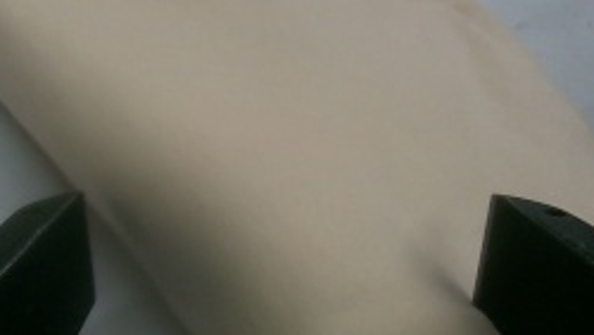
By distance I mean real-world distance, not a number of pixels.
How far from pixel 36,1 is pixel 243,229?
0.06 m

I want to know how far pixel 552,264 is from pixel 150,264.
0.06 m

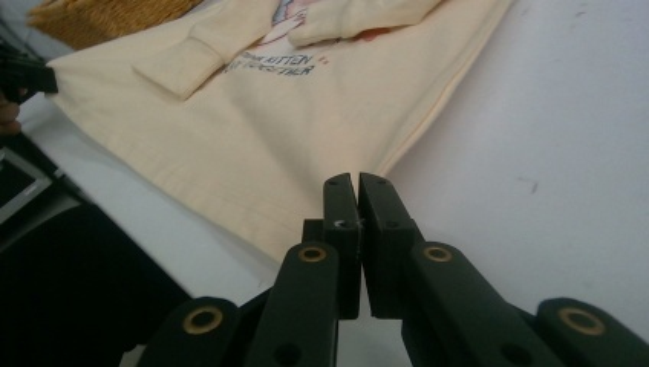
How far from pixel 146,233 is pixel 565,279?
0.18 m

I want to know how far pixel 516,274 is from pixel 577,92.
0.09 m

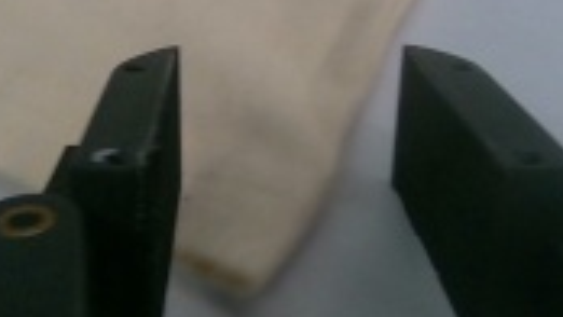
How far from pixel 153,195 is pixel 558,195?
0.04 m

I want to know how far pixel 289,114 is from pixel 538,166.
0.05 m

